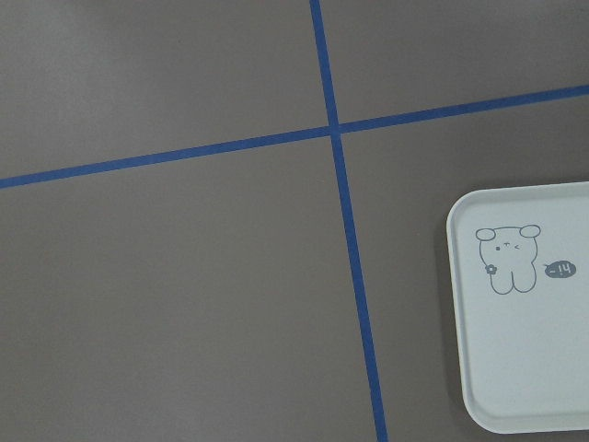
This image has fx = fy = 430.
Let me know the depth of the spot at pixel (x=84, y=120).
Answer:
44.5 cm.
The spot at pixel (x=144, y=115) — depth?
Answer:
44.1 cm.
is the spot at pixel (x=293, y=293) closer than 30 cm to the camera
Answer yes or no.
Answer:
No.
